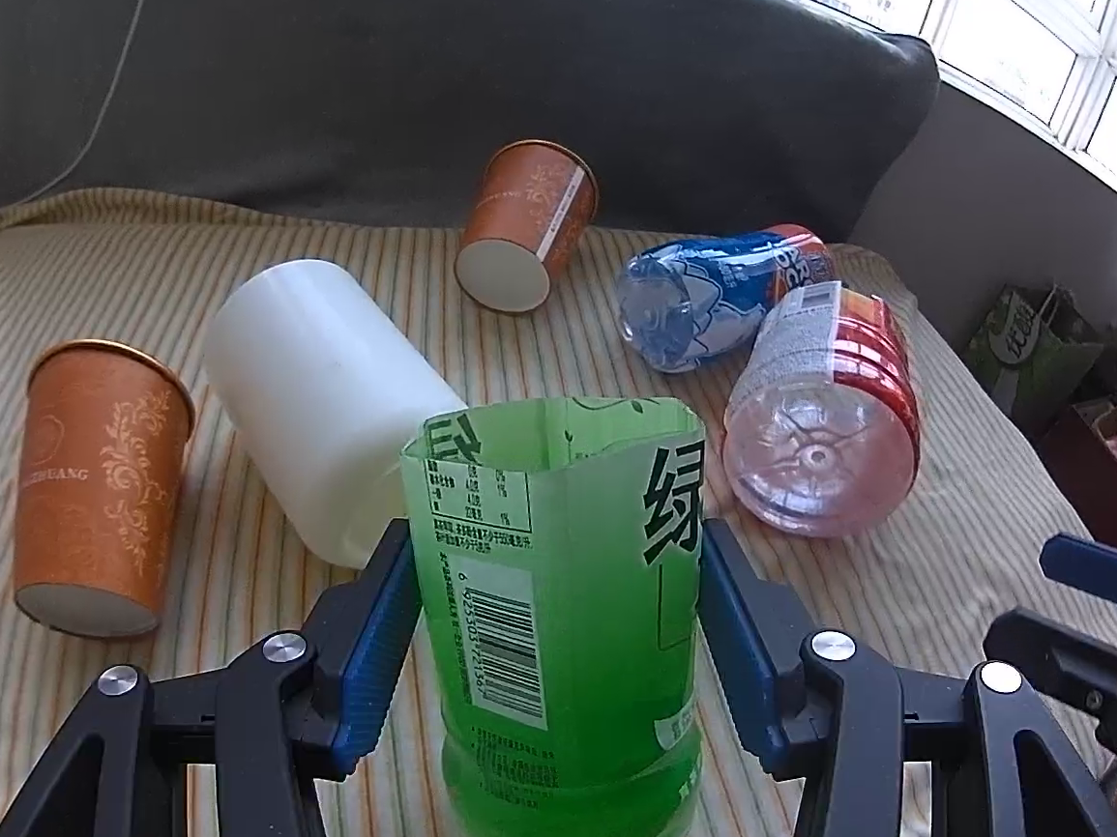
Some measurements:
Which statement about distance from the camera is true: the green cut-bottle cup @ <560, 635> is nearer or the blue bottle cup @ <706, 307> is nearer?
The green cut-bottle cup is nearer
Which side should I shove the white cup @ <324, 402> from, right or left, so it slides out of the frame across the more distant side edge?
Left
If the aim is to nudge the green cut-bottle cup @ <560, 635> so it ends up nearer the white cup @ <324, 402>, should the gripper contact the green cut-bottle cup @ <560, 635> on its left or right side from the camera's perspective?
Right
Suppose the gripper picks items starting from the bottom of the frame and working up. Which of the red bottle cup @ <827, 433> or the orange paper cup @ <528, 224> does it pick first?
The red bottle cup
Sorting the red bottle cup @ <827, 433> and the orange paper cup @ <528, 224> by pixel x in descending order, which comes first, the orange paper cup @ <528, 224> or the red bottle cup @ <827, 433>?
The red bottle cup
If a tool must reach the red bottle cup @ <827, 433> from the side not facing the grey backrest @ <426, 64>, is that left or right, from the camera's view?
Right
